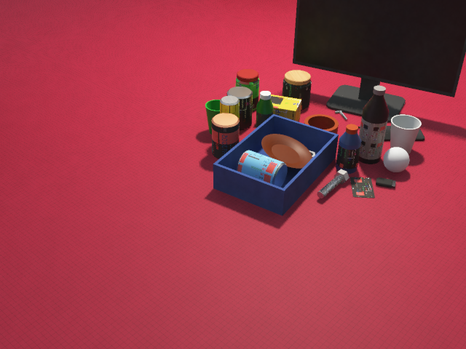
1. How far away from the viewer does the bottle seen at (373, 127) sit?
1.52 m
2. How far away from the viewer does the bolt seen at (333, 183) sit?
1.48 m
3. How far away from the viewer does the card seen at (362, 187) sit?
1.50 m
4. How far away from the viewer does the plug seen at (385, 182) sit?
1.50 m
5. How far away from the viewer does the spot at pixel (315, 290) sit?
1.21 m
